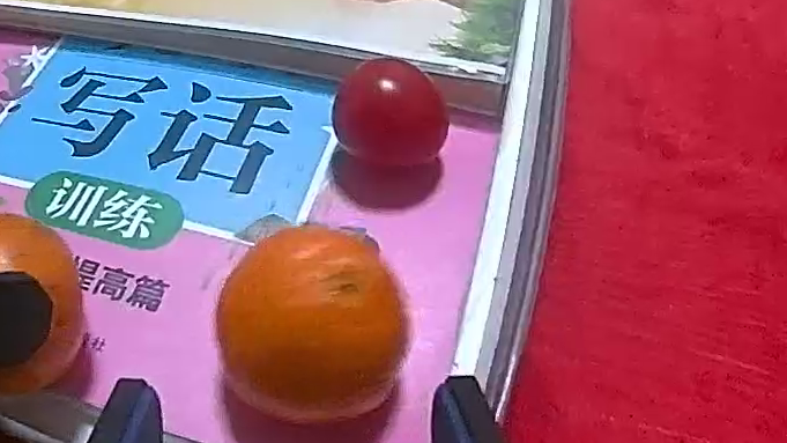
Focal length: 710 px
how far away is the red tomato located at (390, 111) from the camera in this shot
18.6cm

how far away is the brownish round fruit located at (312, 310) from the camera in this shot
13.4cm

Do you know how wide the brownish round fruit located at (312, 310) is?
3.8cm

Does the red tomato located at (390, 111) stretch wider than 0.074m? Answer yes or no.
No

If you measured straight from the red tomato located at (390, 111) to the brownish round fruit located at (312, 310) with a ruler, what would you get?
7.2cm

